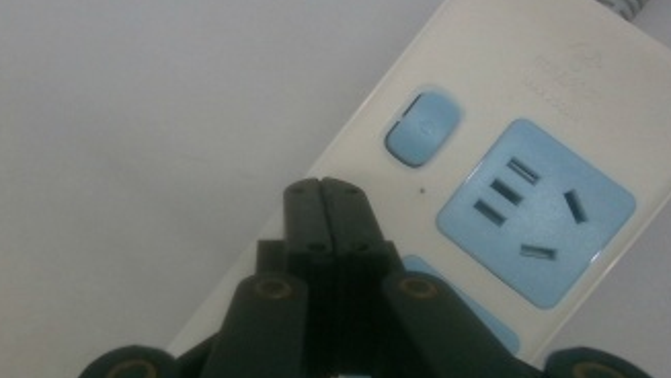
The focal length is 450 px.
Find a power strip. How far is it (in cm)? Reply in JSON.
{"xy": [555, 93], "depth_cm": 10.8}
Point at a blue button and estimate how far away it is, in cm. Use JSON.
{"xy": [423, 128], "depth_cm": 11.1}
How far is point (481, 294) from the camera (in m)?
0.107
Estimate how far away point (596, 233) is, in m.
0.105
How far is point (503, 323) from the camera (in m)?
0.106
